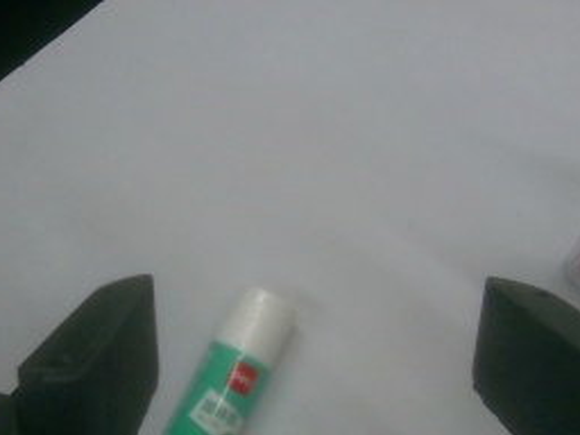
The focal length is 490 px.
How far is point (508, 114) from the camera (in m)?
0.229
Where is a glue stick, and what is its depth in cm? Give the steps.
Pixel: (211, 418)
Endpoints: (180, 403), (238, 434)
Apparent size = √((238 − 180)² + (434 − 403)²) = 66 px
Physical size ≈ 2.4 cm
Distance from the camera = focal length × physical size ÷ apparent size = 490 × 2.4 ÷ 66 = 17.8 cm
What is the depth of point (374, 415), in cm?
18.2
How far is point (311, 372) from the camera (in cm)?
19.5
